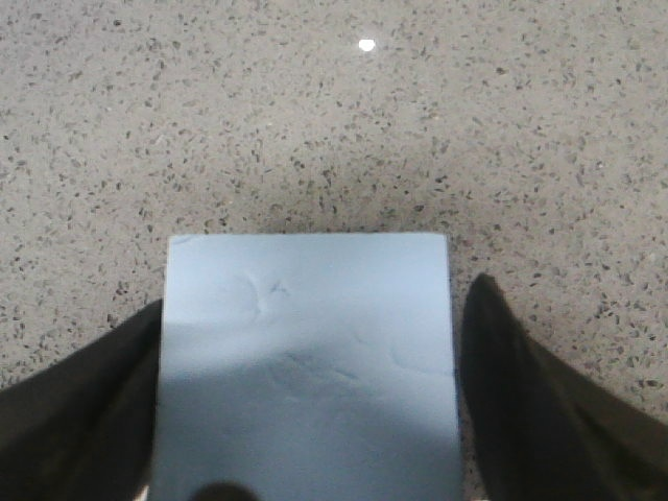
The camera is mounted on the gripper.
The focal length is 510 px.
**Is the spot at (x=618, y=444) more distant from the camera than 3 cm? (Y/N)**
Y

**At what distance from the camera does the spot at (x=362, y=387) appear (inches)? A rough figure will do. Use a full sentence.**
From where the picture was taken, the spot at (x=362, y=387) is about 4 in away.

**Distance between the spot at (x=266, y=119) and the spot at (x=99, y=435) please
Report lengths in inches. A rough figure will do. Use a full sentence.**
The Euclidean distance from the spot at (x=266, y=119) to the spot at (x=99, y=435) measures 5 in.

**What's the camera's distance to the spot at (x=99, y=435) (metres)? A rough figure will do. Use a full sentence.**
The distance between the lens and the spot at (x=99, y=435) is 0.08 m.

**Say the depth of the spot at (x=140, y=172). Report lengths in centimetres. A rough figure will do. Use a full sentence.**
The spot at (x=140, y=172) appears at a camera distance of 17 cm.

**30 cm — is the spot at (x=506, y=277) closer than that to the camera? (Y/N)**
Y

